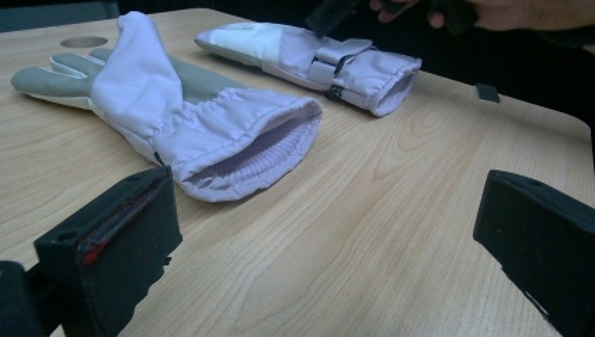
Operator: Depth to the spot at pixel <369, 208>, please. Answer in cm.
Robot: 18.4 centimeters
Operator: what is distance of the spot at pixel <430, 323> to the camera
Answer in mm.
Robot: 131 millimeters
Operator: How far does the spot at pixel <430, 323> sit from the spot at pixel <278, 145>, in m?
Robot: 0.131 meters
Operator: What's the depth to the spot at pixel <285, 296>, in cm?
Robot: 13.5 centimeters
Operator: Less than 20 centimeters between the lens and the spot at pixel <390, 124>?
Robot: No
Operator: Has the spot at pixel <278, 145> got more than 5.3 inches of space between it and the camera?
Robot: Yes
